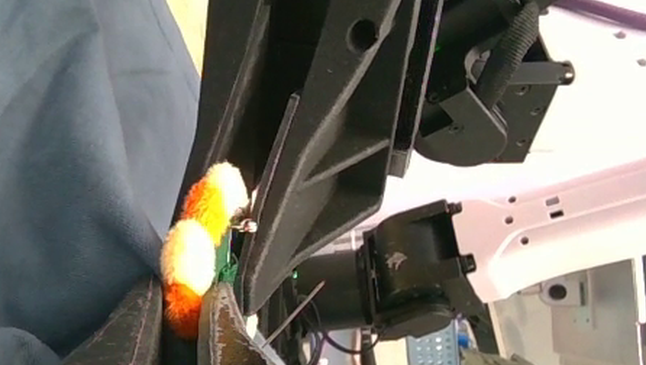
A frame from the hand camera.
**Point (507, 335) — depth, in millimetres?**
3242

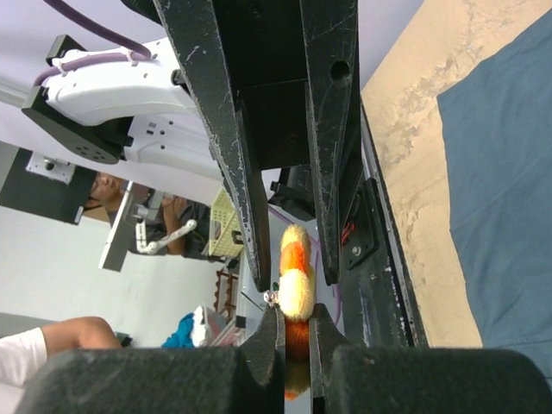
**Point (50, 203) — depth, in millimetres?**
1209

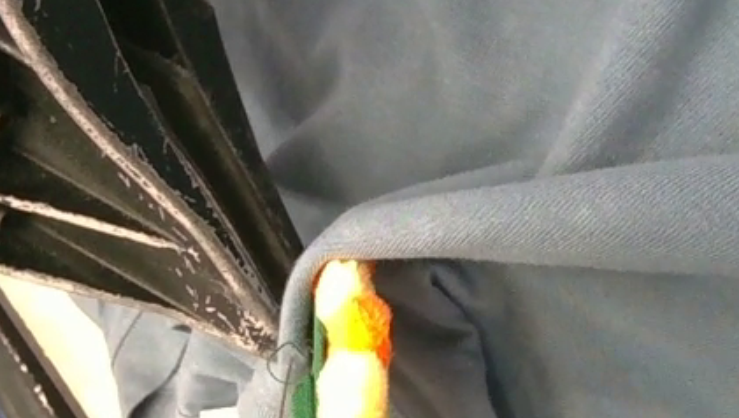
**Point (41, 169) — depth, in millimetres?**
165

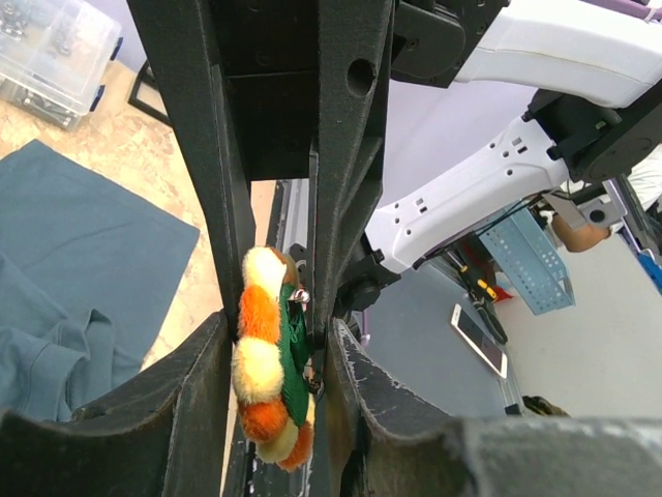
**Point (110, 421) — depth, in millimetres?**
63

